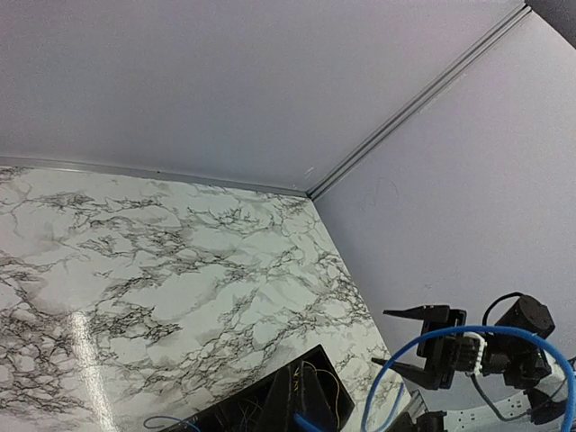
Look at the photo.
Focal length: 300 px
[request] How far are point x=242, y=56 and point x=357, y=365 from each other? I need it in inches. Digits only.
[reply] 27.9
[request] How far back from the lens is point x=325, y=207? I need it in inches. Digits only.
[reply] 39.5
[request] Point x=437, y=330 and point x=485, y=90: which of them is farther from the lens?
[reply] point x=485, y=90
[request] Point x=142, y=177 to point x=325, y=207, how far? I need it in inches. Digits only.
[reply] 23.6
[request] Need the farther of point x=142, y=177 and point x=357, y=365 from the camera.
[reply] point x=357, y=365
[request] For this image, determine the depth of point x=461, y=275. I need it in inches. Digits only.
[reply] 28.4
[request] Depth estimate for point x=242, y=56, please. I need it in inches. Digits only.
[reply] 18.6
